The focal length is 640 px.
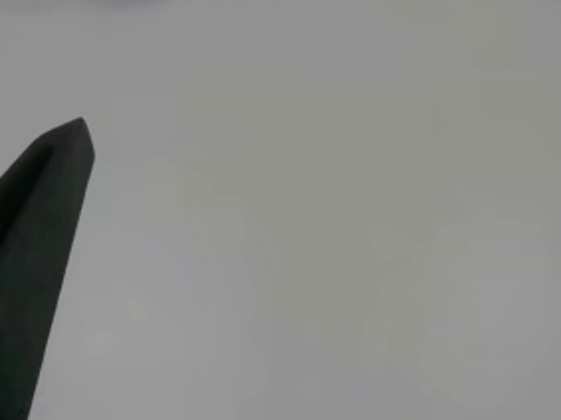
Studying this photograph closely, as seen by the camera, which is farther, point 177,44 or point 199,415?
point 177,44

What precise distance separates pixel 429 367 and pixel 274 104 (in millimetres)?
179

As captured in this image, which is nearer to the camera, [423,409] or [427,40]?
[423,409]

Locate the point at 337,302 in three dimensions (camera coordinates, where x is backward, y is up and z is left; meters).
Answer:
(-0.271, -0.038, -0.024)

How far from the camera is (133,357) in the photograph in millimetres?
256

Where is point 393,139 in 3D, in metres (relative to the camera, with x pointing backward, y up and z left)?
(-0.342, 0.038, -0.061)

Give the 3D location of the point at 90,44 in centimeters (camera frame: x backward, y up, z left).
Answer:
(-41.6, 10.9, 12.4)

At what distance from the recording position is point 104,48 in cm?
41.1

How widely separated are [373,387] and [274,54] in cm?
23.3

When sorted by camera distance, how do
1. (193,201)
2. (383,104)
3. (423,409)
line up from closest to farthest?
(423,409) → (193,201) → (383,104)

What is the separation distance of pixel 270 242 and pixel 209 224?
0.102ft

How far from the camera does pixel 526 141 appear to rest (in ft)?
1.108

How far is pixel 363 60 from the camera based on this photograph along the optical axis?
39.5cm

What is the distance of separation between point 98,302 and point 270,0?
10.52 inches

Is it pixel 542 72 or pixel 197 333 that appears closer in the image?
pixel 197 333

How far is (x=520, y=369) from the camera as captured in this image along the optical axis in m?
0.247

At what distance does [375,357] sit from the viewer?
0.252 m

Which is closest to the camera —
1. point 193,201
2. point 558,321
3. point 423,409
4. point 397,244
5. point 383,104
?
point 423,409

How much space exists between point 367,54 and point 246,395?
23.9 cm

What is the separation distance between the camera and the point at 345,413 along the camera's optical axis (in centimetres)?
23.7

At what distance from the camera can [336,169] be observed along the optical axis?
1.072ft

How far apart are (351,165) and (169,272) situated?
10.8 cm

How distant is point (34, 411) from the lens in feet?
0.797
